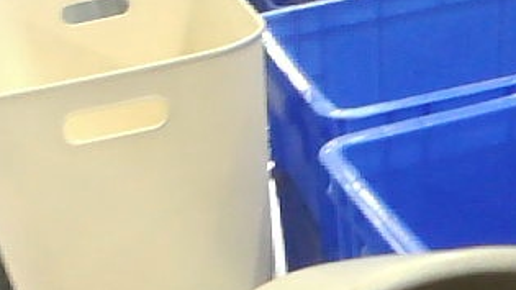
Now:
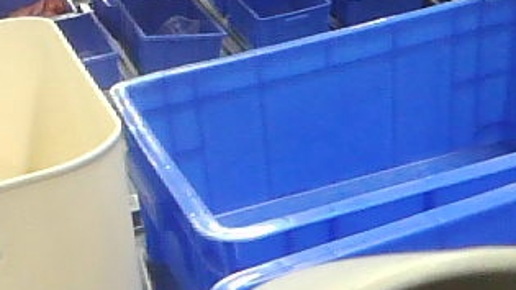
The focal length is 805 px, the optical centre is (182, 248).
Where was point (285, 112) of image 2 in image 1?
[401, 45]
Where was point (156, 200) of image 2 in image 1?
[284, 99]
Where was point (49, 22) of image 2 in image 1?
out of view
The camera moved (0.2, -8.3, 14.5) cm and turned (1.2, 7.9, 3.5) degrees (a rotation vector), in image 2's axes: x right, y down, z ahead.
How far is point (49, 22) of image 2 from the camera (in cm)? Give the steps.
Same point in image 1: out of view, so can't triangulate
Estimated depth ~ 66.9 cm
